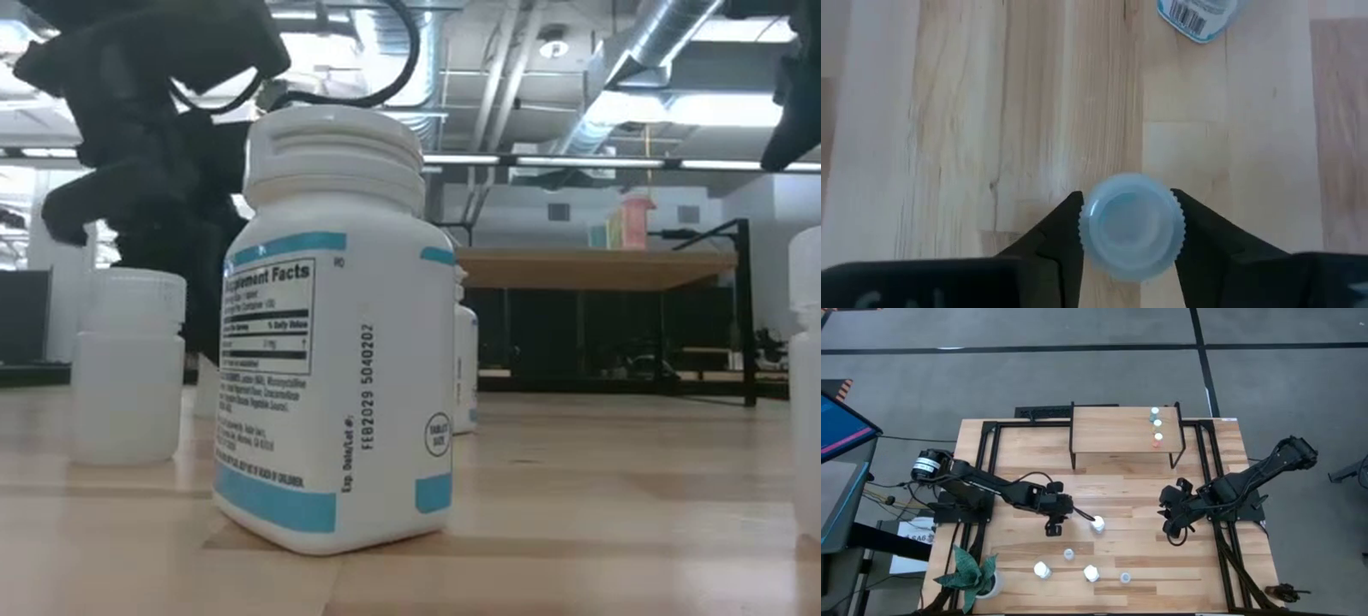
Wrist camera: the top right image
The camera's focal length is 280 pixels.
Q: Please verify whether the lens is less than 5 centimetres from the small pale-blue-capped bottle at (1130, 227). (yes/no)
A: No
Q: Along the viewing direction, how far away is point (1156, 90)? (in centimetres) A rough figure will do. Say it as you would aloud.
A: Fifteen centimetres
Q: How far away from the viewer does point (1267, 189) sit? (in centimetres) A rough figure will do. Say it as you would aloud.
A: Fourteen centimetres
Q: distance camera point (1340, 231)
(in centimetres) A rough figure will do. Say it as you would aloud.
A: Thirteen centimetres
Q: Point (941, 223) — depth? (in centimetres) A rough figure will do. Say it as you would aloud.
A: Fifteen centimetres
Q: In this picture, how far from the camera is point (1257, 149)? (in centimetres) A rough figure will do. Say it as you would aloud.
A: Fourteen centimetres
